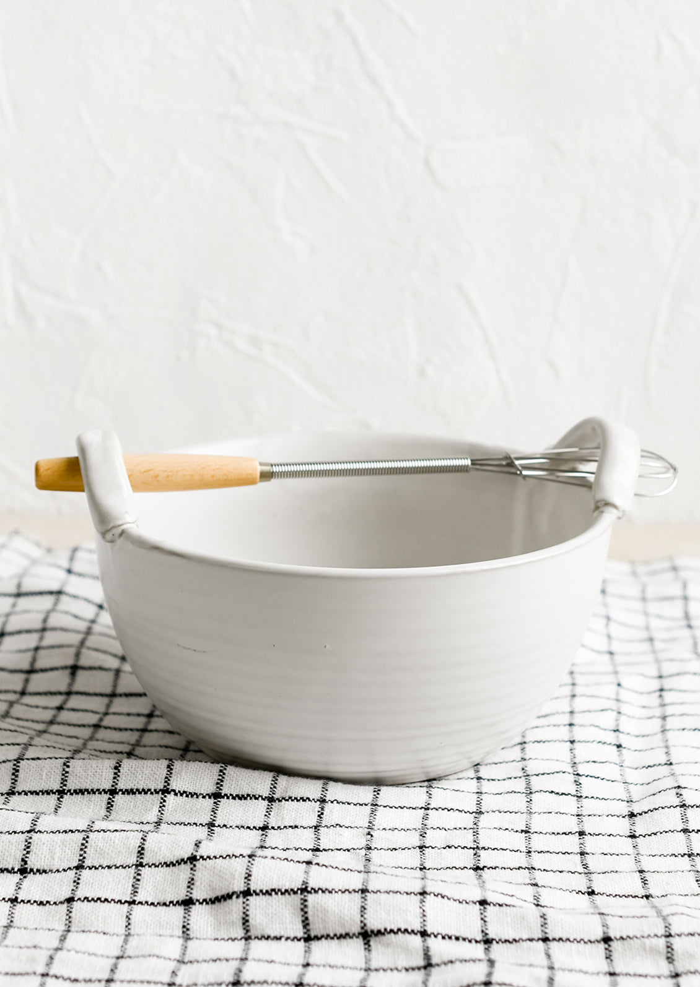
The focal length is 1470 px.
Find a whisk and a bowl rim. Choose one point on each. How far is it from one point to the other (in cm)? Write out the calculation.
Whisk: pixel (258, 473), depth ~ 54.3 cm
Bowl rim: pixel (347, 572), depth ~ 46.1 cm
Gap in the image plane ~ 4.6 cm
Depth gap = 54.3 - 46.1 = 8.2 cm
Distance = sqrt(gap in the image plane**2 + depth gap**2) = sqrt(4.6**2 + 8.2**2) = 9.4 cm
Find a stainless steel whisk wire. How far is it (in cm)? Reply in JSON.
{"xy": [506, 464], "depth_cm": 59.4}
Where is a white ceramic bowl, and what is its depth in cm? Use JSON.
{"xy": [355, 600], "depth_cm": 46.4}
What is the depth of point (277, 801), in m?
0.49
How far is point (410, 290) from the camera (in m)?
0.81
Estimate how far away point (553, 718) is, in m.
0.57
